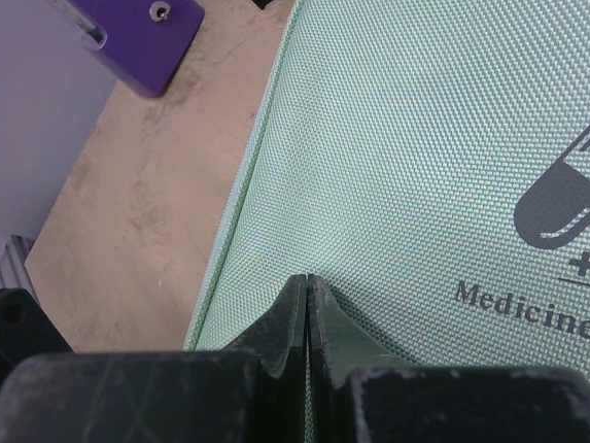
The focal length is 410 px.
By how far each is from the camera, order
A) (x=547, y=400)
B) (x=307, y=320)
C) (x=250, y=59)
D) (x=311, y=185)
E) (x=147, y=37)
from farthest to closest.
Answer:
(x=147, y=37), (x=250, y=59), (x=311, y=185), (x=307, y=320), (x=547, y=400)

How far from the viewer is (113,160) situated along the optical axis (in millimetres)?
461

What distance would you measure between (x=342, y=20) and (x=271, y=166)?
0.06 metres

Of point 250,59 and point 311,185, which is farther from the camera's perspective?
point 250,59

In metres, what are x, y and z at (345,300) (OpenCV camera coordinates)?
(0.016, 0.025, 0.125)

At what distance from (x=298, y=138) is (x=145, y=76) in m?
0.32

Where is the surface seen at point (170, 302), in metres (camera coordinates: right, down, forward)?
(-0.099, 0.065, 0.325)

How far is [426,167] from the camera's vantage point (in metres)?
0.12

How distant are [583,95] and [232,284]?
4.94 inches

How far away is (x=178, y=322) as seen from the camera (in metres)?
0.31

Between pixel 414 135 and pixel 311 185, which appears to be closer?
pixel 414 135

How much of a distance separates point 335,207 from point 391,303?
39mm

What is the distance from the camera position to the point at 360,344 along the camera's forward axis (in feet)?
0.27

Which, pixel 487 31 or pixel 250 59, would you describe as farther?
pixel 250 59

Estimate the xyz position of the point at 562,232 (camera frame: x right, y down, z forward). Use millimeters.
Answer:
(66, 3, 96)

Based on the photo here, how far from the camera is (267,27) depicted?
351 mm

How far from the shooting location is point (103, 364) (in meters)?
0.03

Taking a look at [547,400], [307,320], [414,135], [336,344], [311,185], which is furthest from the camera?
[311,185]

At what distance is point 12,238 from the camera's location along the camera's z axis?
58.3 centimetres

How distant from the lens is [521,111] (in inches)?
4.21

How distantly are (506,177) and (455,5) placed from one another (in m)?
0.06

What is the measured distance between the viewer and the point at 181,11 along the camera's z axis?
40.9 cm

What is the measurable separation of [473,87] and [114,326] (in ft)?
1.16
